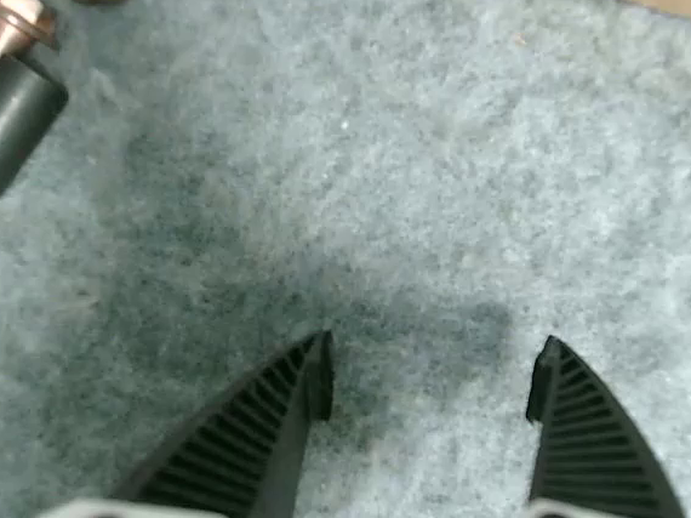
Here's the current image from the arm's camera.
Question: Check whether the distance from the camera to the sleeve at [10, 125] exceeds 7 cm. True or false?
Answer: true

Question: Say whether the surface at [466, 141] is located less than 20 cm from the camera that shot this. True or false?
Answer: true

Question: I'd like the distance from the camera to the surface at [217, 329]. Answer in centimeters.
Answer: roughly 13.5 cm

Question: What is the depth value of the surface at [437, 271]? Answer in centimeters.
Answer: roughly 13.1 cm

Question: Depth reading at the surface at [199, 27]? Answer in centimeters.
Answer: roughly 14.5 cm

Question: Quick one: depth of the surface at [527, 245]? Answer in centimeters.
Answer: roughly 12.9 cm

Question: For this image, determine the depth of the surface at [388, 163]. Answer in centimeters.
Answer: roughly 13.5 cm

